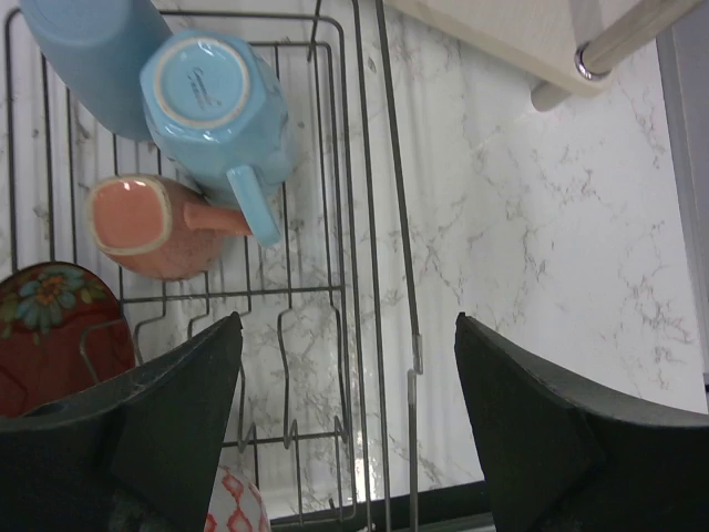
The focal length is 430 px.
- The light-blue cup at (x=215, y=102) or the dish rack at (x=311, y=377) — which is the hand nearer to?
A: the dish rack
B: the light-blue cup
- B
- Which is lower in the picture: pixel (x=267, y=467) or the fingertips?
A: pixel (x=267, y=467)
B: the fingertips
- A
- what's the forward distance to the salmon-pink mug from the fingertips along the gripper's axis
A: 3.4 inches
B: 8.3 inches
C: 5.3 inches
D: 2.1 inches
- A
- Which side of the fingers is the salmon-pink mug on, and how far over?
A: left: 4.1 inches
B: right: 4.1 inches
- A
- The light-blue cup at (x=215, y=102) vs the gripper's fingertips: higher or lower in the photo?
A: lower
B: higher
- B
